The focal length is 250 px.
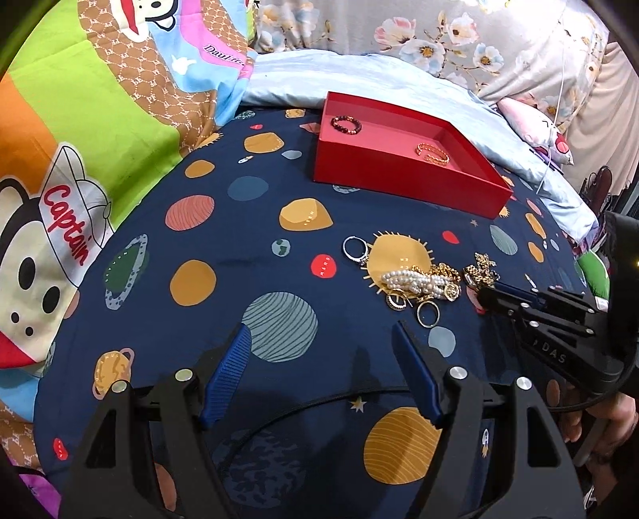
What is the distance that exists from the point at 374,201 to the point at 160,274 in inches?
7.99

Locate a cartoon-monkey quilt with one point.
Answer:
[80,120]

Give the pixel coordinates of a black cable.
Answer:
(304, 407)

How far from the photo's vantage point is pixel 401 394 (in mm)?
129

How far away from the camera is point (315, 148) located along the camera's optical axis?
29.6cm

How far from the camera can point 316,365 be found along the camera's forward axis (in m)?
0.14

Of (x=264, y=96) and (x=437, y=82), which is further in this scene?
(x=437, y=82)

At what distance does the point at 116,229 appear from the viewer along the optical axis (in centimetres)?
17.8

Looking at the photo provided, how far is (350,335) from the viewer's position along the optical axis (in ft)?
0.49

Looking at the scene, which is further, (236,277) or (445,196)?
(445,196)

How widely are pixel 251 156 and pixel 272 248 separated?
151 millimetres

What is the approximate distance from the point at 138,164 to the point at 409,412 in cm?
31.9

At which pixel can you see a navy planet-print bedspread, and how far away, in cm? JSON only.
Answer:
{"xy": [224, 248], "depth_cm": 17.8}

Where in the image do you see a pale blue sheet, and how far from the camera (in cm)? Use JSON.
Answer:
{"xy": [399, 80], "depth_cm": 69.8}

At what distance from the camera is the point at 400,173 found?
0.743ft

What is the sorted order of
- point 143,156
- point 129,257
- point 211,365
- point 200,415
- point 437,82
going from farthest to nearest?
1. point 437,82
2. point 143,156
3. point 129,257
4. point 211,365
5. point 200,415

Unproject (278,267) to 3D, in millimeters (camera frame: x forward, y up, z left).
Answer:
(174, -5, 29)

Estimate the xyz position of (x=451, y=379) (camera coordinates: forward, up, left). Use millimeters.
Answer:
(67, -41, -45)

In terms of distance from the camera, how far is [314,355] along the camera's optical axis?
0.457ft

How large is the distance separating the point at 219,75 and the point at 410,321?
0.47 metres

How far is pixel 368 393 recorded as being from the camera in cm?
12.8
